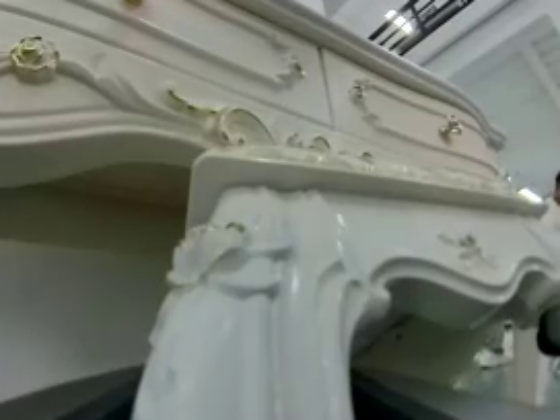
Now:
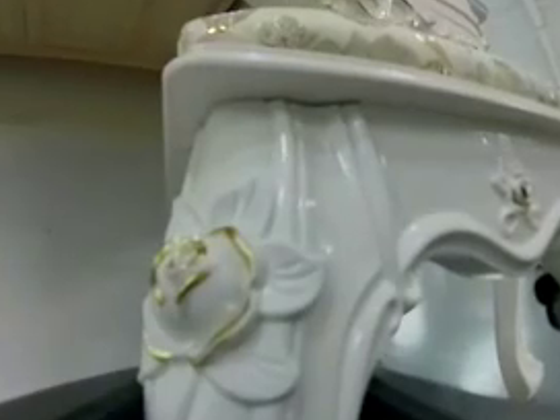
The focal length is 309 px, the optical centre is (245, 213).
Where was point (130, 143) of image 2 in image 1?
[162, 267]
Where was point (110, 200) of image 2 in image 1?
[138, 319]
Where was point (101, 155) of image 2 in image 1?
[135, 276]
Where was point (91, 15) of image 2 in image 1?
[134, 166]
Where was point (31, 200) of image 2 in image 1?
[67, 312]
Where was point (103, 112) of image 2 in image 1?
[140, 241]
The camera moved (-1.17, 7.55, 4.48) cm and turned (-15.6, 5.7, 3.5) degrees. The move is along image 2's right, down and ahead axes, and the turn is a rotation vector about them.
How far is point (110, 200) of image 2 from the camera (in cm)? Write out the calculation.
In image 1: (138, 319)
Lens distortion: too large to triangulate
Estimated depth ≈ 46.9 cm
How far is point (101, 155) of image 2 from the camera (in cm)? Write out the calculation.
In image 1: (135, 276)
Lens distortion: too large to triangulate
Estimated depth ≈ 46.1 cm
